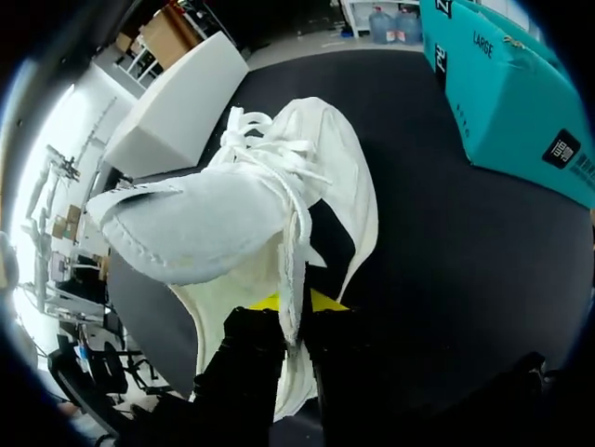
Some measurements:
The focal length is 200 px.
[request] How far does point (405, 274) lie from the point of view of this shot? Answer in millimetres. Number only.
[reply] 149
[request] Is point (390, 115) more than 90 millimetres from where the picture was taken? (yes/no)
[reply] yes
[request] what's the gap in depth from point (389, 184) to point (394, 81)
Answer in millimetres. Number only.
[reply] 43
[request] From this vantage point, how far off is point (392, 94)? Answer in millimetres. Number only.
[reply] 215
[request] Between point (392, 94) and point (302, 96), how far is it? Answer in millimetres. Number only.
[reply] 141
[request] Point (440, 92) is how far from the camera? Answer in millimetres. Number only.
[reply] 189
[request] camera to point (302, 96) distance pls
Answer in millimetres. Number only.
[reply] 273
